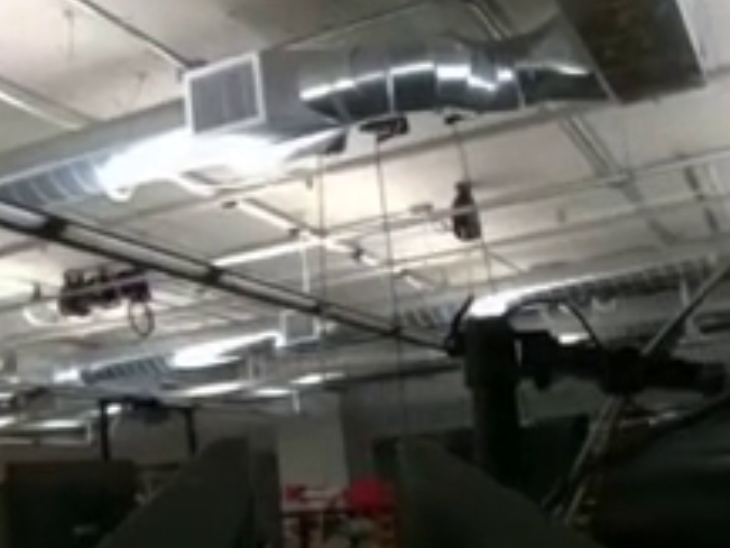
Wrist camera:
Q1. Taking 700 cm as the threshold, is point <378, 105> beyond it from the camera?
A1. nope

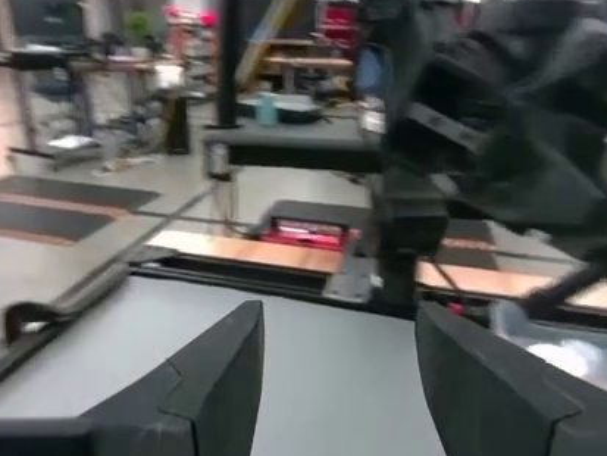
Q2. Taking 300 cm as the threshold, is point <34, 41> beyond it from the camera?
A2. yep

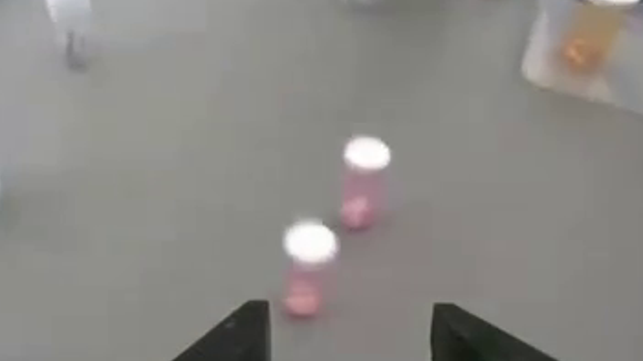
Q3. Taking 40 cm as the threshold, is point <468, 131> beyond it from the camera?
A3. yep

